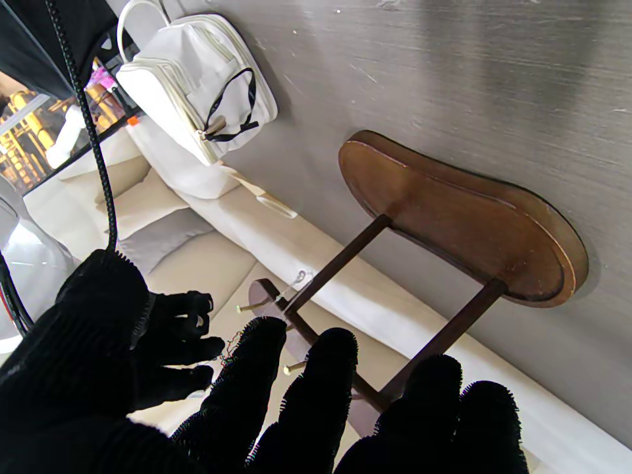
Question: Please determine how far apart the spot at pixel (6, 159) and the spot at pixel (60, 184) are. Report lengths in mm. Number only.
Answer: 963

Question: I want to know how far the spot at pixel (465, 353) is from the camera. Report lengths in mm. Number only.
Answer: 471

Question: Given the spot at pixel (448, 150) and the spot at pixel (259, 237), return the one farther from the camera.
Answer: spot at pixel (259, 237)

Question: How far is the spot at pixel (60, 184) from where the picture was taken? Report lengths in mm. Number only.
Answer: 684

Question: From the camera, how far is the spot at pixel (627, 301)? Report lengths in mm. Number only.
Answer: 246

Question: Measure the straight-line distance from the spot at pixel (261, 147) to the spot at pixel (259, 237). Report lengths in mm. Number only.
Answer: 160

Question: Estimate how far the spot at pixel (448, 150) lies from the spot at pixel (627, 301) in the physical scene. Report lengths in mm. Number only.
Answer: 145

